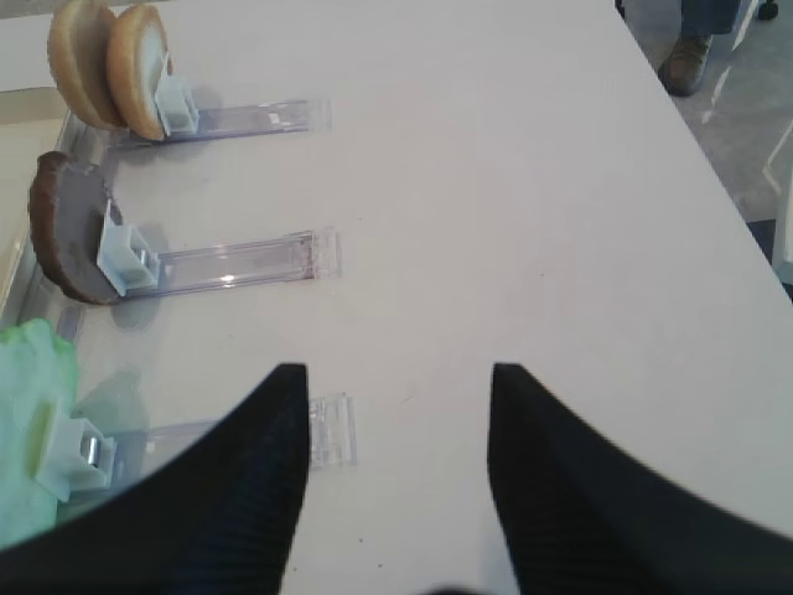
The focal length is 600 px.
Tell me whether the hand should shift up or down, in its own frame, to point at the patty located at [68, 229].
down

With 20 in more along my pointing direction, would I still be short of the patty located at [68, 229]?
no

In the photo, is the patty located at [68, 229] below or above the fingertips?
above

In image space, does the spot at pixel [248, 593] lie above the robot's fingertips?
no

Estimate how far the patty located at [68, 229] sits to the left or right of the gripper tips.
left 179 mm

